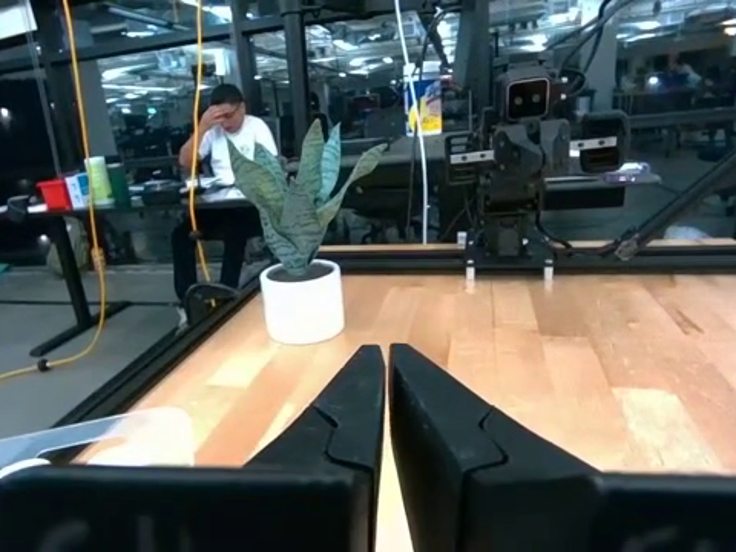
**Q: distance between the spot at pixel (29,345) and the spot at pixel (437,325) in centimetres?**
271.6

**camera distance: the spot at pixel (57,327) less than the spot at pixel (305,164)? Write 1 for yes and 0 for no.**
0

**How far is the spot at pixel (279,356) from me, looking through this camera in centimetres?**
53.5

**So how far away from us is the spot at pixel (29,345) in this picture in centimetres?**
250.5

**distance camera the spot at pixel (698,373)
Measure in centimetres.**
46.3

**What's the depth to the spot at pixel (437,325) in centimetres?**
58.8

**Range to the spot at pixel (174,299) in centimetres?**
306.7

